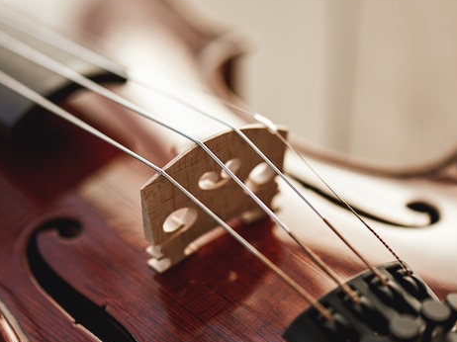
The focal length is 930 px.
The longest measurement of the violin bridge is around 1.6 in.
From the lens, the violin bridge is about 8.3 in away.
